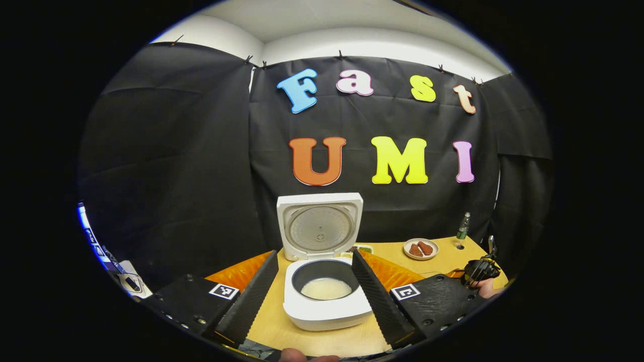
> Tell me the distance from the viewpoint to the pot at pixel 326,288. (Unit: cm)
The depth is 41.6 centimetres.
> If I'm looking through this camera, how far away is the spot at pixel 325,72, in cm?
Close to 76.6 centimetres.
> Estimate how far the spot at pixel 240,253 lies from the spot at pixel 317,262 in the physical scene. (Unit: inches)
Roughly 22.7 inches.
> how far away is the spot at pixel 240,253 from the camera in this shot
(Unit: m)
About 0.768 metres.
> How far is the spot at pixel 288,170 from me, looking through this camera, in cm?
I'd estimate 88.8 centimetres.
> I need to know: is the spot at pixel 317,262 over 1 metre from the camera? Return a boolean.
False
